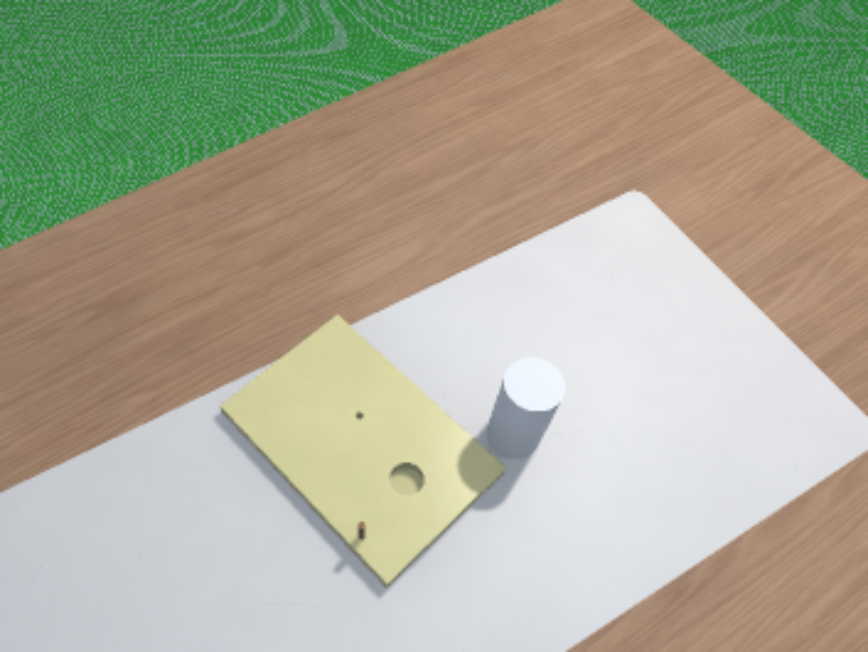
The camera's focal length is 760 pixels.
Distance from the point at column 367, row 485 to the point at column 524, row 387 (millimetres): 109
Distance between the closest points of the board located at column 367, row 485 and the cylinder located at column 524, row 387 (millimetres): 7
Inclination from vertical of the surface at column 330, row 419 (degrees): 90
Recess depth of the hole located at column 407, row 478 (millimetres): 9
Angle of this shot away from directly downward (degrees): 33
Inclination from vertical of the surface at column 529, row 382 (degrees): 90
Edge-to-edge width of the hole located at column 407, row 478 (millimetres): 21
